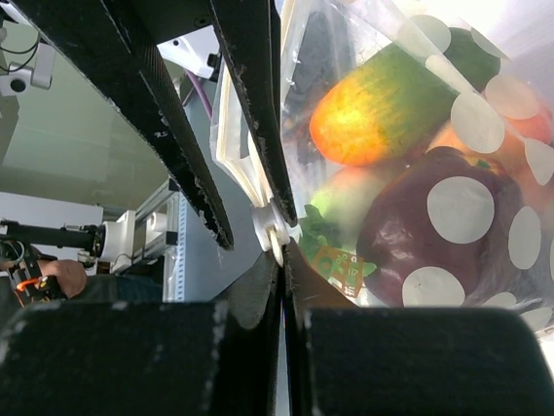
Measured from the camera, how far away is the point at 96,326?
0.110ft

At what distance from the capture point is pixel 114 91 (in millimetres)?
101

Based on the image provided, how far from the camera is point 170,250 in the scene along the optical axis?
33.56 inches

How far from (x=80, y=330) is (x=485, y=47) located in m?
0.255

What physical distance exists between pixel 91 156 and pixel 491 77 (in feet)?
5.532

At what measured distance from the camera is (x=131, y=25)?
103 millimetres

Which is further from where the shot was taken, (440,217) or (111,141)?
(111,141)

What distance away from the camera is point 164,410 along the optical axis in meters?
0.029

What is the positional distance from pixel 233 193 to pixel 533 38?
18.35 inches

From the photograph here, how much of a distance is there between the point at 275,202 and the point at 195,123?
739 millimetres

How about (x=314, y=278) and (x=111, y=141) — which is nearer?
(x=314, y=278)

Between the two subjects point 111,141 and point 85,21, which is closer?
point 85,21

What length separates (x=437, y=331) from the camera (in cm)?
3.3

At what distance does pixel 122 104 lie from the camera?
0.103m

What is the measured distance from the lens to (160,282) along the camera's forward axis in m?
0.957

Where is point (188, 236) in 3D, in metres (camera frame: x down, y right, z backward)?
(0.058, -0.183, -0.792)

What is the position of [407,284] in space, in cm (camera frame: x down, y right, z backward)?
(3.7, 6.2, -18.0)
